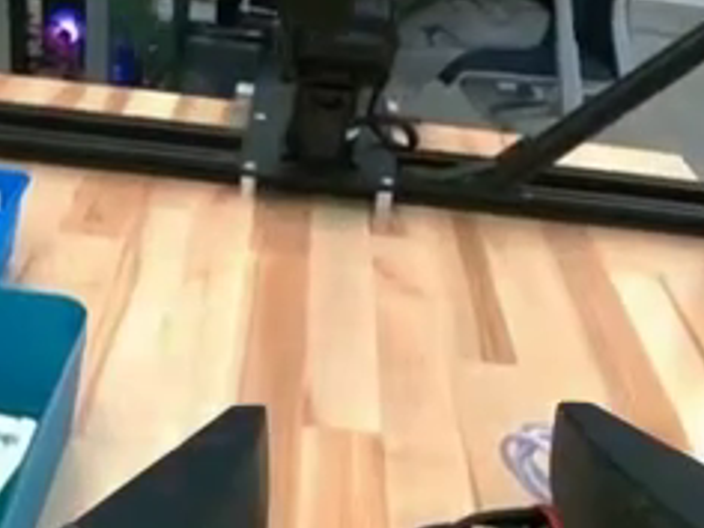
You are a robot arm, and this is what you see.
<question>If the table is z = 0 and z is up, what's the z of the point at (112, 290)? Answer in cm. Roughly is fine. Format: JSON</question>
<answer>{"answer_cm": 0}</answer>
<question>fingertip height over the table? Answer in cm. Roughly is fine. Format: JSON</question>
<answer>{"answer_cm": 26}</answer>
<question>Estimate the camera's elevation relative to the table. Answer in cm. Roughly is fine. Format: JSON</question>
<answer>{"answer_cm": 33}</answer>
